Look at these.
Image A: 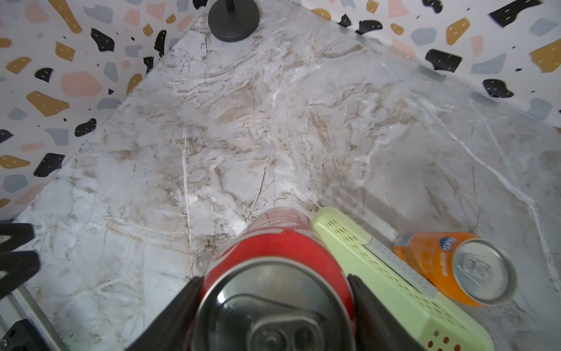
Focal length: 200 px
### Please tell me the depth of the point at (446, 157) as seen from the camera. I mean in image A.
Approx. 32.4 centimetres

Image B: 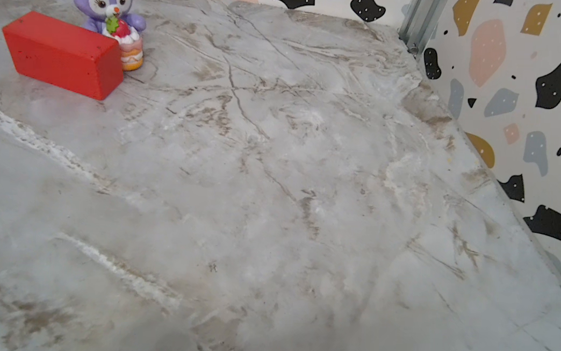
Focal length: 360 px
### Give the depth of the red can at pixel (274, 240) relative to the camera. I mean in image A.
Approx. 7.8 centimetres

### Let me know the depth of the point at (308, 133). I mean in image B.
Approx. 27.8 centimetres

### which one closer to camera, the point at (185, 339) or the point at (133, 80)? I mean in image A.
The point at (185, 339)

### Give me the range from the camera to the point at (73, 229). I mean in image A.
Approx. 35.0 centimetres

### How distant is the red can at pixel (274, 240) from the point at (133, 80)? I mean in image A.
Approx. 56.5 centimetres

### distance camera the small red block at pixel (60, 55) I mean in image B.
Approx. 23.6 centimetres

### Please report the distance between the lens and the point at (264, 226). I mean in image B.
Approx. 21.1 centimetres

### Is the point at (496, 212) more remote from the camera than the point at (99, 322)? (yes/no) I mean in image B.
Yes

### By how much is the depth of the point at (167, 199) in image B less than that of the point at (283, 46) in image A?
19.8 centimetres

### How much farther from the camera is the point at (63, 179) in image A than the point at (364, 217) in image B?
14.4 centimetres

